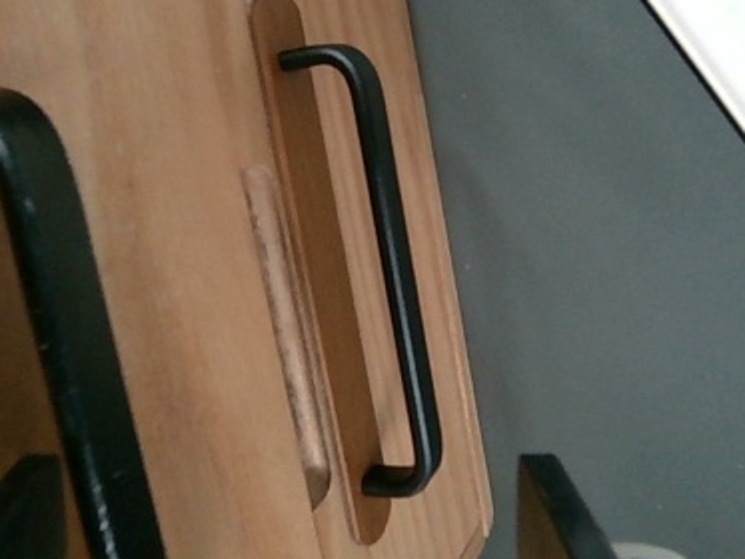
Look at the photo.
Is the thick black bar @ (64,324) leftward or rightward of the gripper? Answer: left
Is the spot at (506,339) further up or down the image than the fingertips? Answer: up
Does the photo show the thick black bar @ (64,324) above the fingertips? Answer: yes
